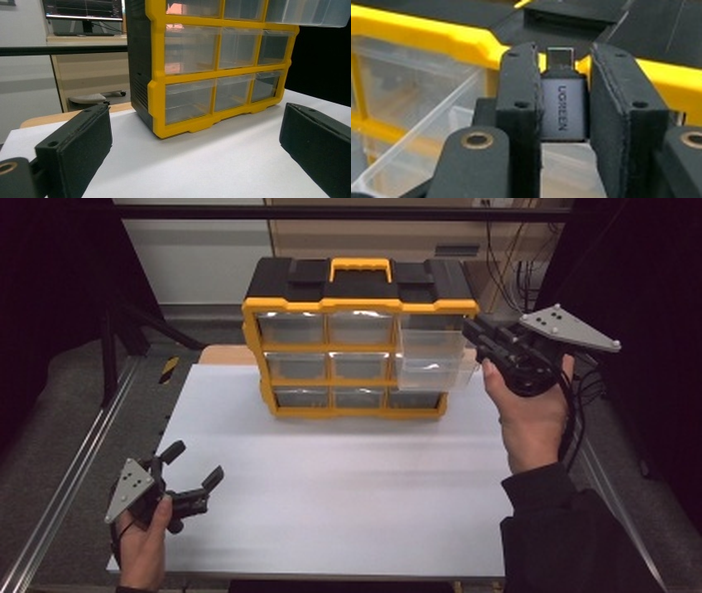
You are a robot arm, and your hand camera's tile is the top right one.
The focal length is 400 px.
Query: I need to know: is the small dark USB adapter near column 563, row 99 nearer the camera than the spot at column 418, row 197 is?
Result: No
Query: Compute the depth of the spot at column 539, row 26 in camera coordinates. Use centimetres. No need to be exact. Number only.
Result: 27
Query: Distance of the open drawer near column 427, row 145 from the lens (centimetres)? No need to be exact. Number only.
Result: 21
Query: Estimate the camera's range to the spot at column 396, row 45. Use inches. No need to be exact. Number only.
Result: 11
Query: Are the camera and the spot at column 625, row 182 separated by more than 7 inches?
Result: No
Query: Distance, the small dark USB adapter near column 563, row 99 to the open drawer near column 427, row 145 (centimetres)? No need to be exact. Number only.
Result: 13
